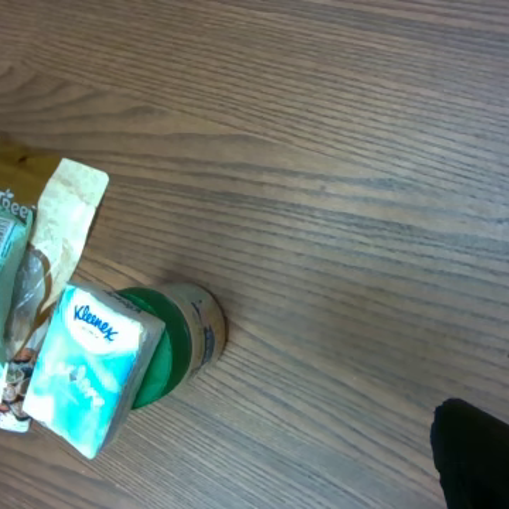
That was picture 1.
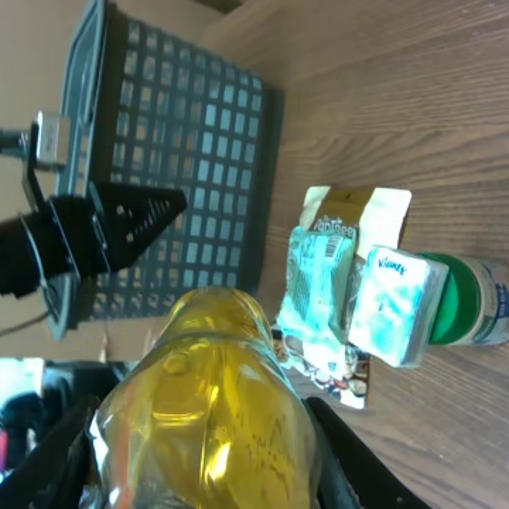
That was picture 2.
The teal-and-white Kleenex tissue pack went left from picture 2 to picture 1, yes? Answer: Yes.
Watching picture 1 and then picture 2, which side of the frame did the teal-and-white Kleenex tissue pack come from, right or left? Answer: Left.
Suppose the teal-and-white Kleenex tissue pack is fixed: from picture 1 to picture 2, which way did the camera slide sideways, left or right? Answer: Left.
